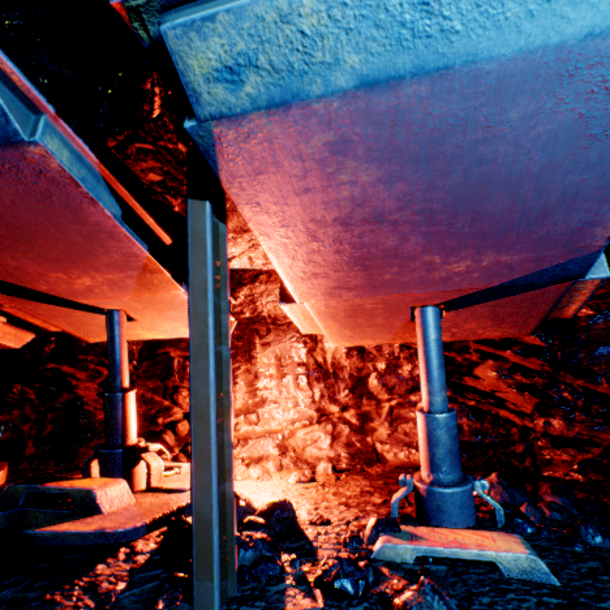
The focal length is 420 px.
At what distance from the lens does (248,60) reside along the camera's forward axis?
1.31 metres

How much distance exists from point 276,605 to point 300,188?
1.78m

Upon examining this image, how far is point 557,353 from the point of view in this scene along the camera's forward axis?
185 inches

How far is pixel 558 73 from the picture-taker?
4.22 ft

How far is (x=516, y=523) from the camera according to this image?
8.78 ft

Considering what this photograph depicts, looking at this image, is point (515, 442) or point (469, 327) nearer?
point (469, 327)

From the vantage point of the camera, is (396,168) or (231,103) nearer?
(231,103)

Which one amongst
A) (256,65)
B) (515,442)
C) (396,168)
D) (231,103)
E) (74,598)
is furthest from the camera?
(515,442)

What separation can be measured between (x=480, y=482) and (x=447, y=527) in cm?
36

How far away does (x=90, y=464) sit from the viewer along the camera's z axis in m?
3.60

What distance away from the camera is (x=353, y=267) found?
2370mm

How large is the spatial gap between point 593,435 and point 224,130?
15.8 ft

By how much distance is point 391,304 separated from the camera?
111 inches

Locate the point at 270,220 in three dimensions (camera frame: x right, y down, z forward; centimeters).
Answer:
(-17, -40, 198)

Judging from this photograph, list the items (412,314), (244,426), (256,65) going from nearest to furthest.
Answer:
(256,65), (412,314), (244,426)

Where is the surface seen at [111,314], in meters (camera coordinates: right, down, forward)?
(-1.68, 0.08, 3.54)

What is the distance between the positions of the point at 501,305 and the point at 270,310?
121 inches

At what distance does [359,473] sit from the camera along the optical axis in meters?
4.54

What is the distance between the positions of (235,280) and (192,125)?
3.90 m

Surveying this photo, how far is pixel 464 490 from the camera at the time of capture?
2713mm

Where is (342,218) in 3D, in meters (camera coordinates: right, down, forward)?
(0.17, -0.41, 1.96)

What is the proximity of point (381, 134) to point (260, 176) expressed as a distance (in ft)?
1.67

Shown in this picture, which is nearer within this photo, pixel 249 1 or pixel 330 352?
pixel 249 1
